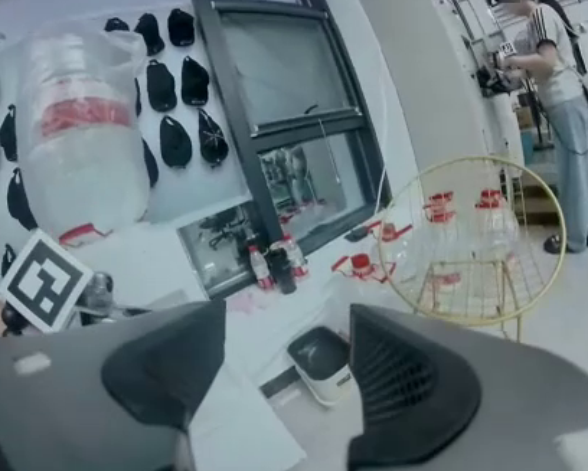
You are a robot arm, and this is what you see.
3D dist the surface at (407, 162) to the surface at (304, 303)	1.091 m
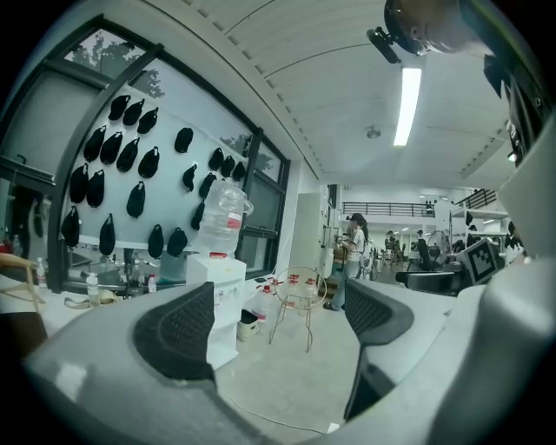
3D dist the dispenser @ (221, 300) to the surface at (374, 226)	6.402 m
